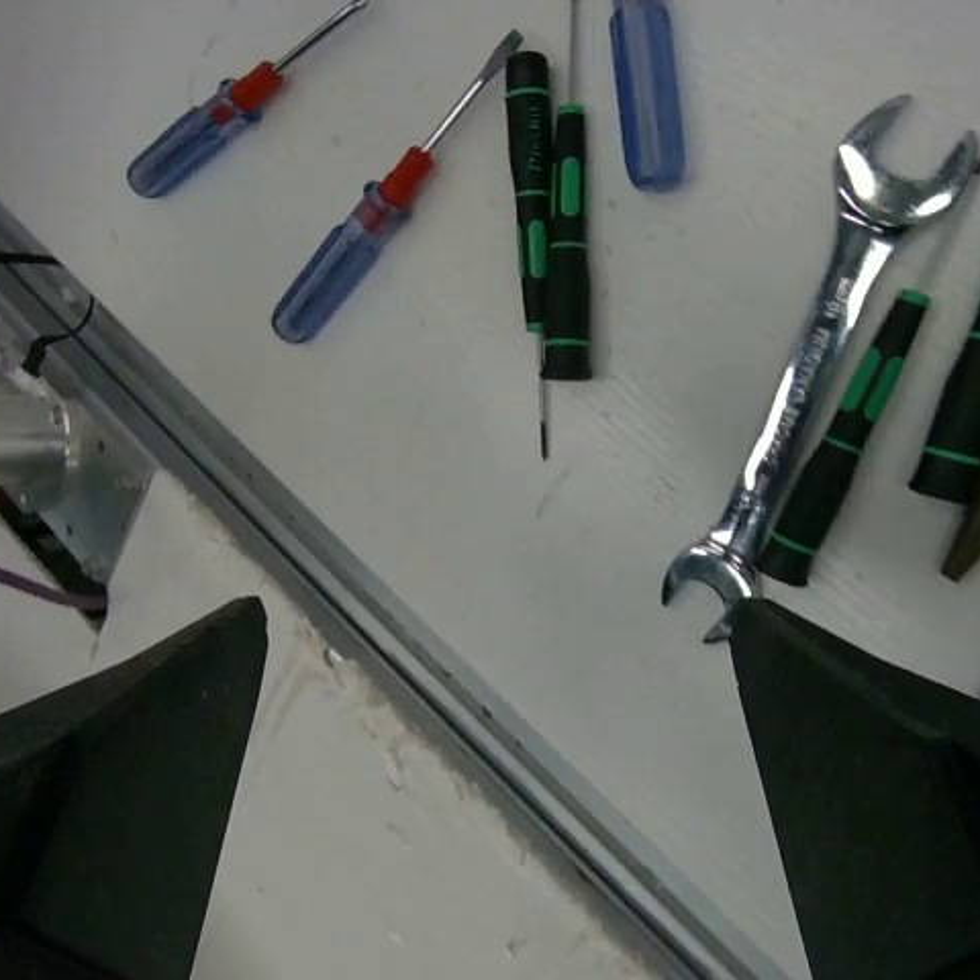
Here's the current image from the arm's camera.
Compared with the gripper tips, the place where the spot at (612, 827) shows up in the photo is lower.
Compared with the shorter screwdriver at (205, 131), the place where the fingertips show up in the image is lower.
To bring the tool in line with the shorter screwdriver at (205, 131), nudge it left.
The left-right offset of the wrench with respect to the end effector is 120 millimeters to the right.
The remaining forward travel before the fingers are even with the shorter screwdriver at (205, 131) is 294 millimeters.
